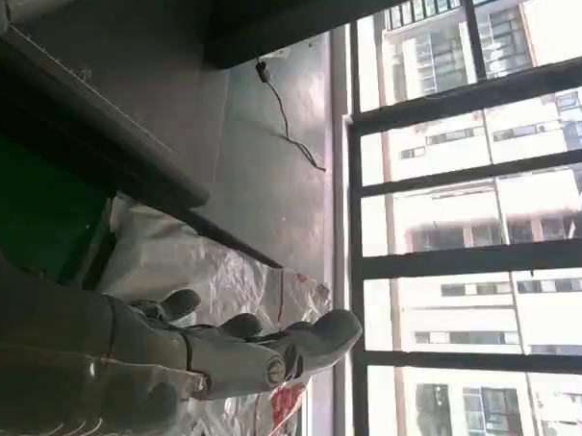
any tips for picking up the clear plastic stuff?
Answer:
Pinch a loose fold gently
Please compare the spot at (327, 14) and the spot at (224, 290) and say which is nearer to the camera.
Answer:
The spot at (327, 14), I think.
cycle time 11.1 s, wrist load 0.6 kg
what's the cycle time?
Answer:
The cycle time is 11.1 s.
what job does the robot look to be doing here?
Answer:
It seems to be handling clear plastic bags or packaging beside a window.
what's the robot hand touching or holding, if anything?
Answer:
Looks like it's resting against clear plastic
